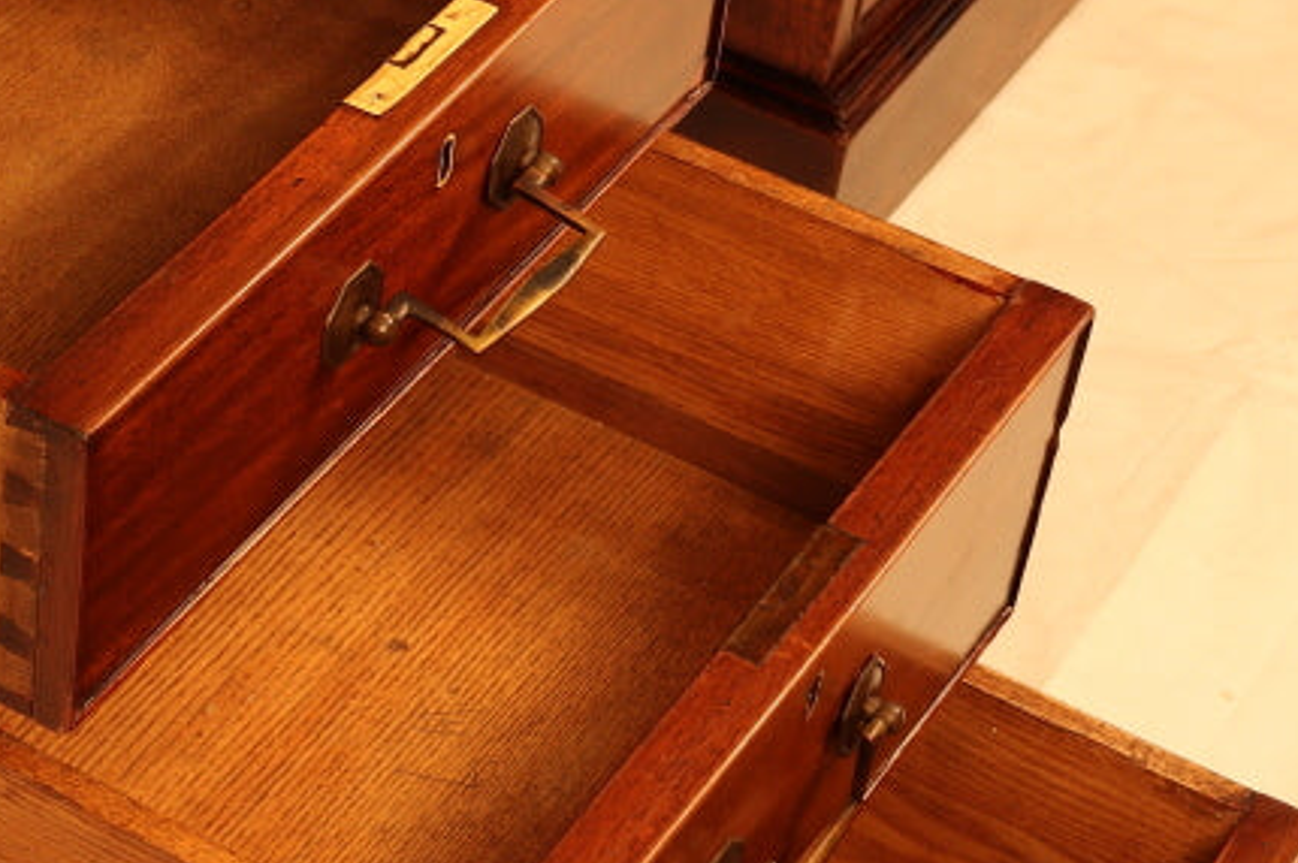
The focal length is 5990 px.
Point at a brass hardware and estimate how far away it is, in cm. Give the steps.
Pixel: (520, 297)
Endpoints: (333, 366), (559, 173)
Size in pixels = sqrt((559 - 333)^2 + (366 - 173)^2) = 297 px
True size ≈ 10.0 cm
Distance from the camera = focal length * true size / size in pixels = 5990 * 10.0 / 297 = 201.7 cm
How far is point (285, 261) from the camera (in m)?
1.886
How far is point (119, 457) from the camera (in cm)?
183.6
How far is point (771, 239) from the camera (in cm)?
216.2
